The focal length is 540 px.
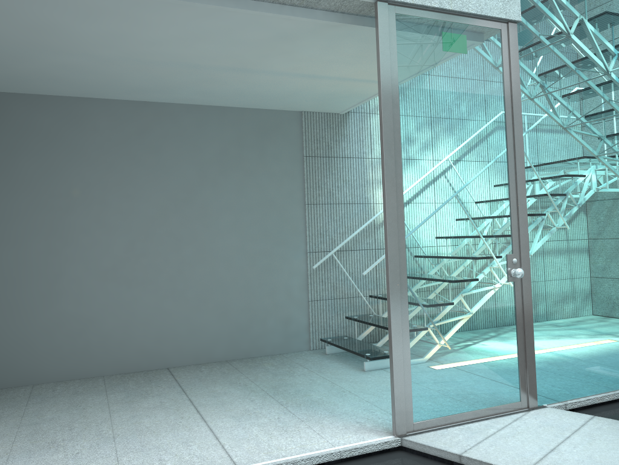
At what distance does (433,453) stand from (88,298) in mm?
2617

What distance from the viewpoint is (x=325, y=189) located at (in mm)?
4571

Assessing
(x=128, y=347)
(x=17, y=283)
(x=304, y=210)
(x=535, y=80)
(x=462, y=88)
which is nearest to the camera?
(x=462, y=88)

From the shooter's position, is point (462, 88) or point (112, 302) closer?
point (462, 88)

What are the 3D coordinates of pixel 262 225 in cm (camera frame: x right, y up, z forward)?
(-38, -9, 435)

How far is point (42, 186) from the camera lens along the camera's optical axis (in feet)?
12.3

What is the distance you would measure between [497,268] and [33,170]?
3.09 m

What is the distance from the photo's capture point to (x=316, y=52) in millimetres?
3116

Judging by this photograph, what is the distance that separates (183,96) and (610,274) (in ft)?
10.00

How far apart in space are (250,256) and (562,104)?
8.13 ft

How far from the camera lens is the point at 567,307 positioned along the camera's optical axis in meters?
2.92

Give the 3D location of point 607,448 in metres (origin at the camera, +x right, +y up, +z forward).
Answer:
(1.25, -0.98, 2.24)

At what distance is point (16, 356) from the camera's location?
362 cm

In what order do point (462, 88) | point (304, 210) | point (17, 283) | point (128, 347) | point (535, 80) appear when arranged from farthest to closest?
point (304, 210) > point (128, 347) > point (17, 283) > point (535, 80) > point (462, 88)

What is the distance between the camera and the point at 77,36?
2746 millimetres

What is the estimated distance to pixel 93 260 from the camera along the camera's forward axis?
3840mm

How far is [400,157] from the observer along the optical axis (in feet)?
8.39

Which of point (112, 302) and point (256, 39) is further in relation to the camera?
point (112, 302)

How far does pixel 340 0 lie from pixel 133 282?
251 cm

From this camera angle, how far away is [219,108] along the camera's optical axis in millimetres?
4265

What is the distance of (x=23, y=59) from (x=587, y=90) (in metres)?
3.24

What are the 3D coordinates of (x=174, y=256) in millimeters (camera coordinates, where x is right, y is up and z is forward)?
(-1024, -322, 4060)

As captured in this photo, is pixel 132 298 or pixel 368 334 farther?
pixel 368 334
